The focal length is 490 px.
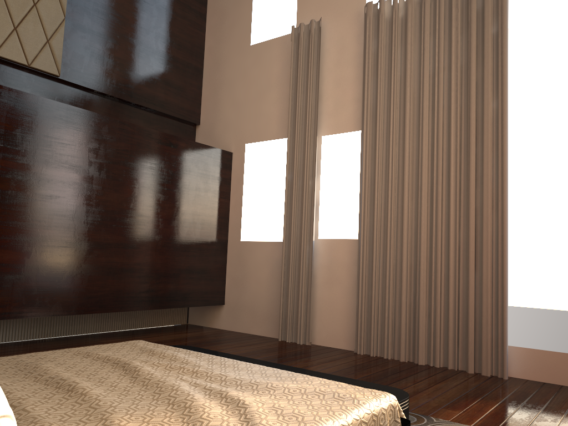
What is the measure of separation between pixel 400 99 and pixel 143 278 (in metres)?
2.97

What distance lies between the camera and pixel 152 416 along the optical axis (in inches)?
53.0

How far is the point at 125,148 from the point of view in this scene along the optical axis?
4645mm

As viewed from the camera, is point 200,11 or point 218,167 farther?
point 200,11

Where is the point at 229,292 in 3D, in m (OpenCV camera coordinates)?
(-0.63, 0.91, 5.64)

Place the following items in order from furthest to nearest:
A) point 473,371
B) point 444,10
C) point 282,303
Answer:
point 282,303, point 444,10, point 473,371

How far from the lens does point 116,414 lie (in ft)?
4.34

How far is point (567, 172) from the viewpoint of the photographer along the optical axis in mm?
4258

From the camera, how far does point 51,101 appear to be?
4.08 meters

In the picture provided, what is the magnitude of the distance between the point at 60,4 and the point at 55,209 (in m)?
2.12

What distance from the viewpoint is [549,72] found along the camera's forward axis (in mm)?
4422

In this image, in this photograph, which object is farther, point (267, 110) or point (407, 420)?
point (267, 110)

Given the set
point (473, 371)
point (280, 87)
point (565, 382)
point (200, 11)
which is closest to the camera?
point (565, 382)

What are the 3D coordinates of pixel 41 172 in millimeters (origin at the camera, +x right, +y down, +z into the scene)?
(-1974, -327, 4001)

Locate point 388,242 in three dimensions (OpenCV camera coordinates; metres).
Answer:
(0.94, 0.27, 4.41)

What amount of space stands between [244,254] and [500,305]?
2.75 m

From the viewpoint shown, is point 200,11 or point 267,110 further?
point 200,11

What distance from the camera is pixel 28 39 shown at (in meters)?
4.50

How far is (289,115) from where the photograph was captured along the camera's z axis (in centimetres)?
523

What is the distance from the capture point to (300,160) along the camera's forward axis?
16.9 ft

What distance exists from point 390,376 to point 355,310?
1056mm

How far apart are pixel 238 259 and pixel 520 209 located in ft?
9.66

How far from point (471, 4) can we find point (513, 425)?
3.31 metres
